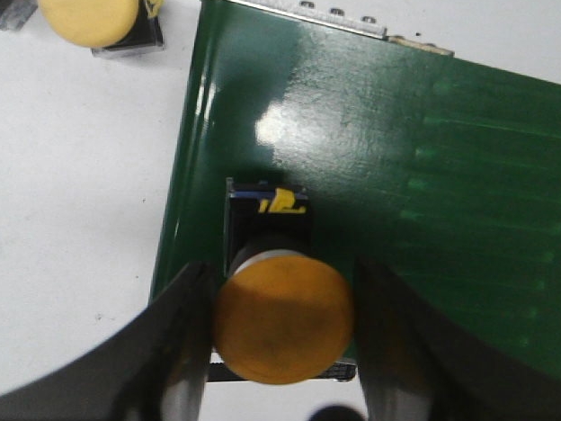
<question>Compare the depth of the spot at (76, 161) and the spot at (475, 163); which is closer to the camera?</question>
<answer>The spot at (475, 163)</answer>
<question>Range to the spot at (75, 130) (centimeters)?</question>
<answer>25.3 centimeters</answer>
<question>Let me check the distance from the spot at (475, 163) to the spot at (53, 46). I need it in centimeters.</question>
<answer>23.0 centimeters</answer>
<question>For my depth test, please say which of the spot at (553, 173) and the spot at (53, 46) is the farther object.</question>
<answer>The spot at (53, 46)</answer>
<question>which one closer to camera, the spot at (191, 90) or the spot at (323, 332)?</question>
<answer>The spot at (323, 332)</answer>
